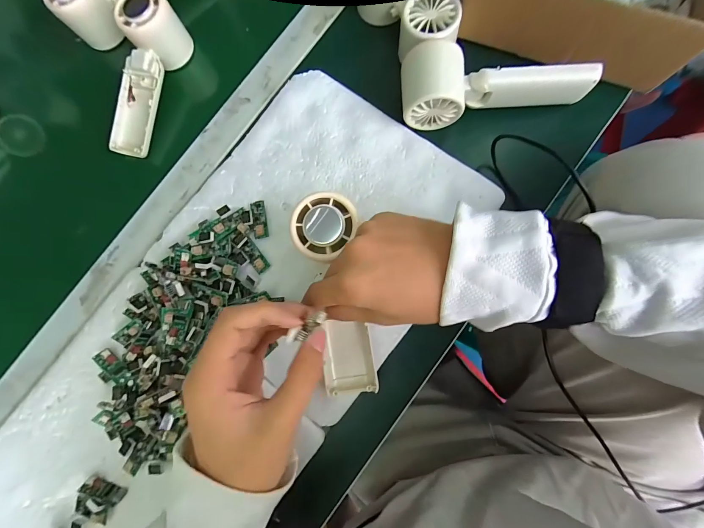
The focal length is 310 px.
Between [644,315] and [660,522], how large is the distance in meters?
0.199

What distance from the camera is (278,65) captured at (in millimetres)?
345

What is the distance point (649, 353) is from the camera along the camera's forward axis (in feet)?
0.620

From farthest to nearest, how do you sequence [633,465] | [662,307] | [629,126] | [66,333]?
[629,126]
[66,333]
[633,465]
[662,307]

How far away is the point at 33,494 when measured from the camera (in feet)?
0.945

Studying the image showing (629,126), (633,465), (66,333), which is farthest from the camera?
(629,126)

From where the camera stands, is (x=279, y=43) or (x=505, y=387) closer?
(x=279, y=43)

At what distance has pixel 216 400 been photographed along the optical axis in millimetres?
183

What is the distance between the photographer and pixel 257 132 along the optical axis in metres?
0.329

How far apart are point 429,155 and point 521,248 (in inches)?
6.26

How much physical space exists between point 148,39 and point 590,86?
43.1 cm

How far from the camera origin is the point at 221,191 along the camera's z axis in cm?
31.9

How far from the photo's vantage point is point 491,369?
19.28 inches

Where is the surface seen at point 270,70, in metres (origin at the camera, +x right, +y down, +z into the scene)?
(-0.090, -0.213, 0.345)

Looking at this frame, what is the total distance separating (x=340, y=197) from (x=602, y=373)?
278mm

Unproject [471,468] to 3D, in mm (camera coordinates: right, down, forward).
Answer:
(125, 214, 329)

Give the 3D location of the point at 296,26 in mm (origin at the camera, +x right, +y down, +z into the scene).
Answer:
(-62, -264, 349)

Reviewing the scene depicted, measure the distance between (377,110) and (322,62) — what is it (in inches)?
3.74

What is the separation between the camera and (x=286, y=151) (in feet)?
1.056

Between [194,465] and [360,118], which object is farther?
[360,118]

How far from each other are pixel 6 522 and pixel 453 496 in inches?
16.55

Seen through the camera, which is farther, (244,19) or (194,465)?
(244,19)

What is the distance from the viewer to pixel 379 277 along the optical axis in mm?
190
